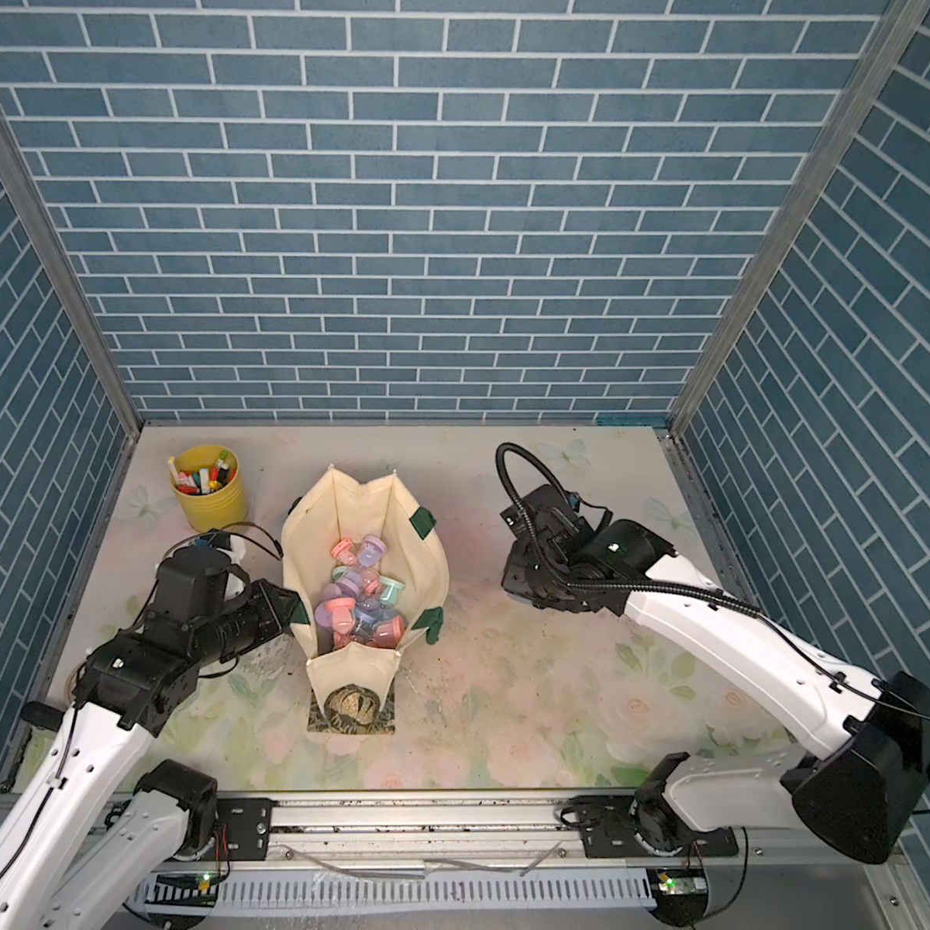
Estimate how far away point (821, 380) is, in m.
0.864
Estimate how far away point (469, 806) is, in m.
0.786
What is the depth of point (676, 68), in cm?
76.6
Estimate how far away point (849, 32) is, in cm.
74.3
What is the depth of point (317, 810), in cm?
78.0
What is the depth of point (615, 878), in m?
0.724
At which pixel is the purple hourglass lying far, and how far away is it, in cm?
(369, 548), 95.0 cm
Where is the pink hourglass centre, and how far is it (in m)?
(342, 548), 0.971 m
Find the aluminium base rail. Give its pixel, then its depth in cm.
(339, 860), 73.6 cm
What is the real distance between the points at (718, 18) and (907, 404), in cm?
54.9
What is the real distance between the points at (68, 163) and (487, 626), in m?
0.972
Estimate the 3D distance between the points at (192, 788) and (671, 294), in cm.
108.3
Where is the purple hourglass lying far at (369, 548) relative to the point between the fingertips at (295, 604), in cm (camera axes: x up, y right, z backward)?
4.7, 9.1, -20.3
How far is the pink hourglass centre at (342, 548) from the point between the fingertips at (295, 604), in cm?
23.3
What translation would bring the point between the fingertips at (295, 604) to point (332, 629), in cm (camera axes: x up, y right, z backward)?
-5.2, 4.1, -6.8
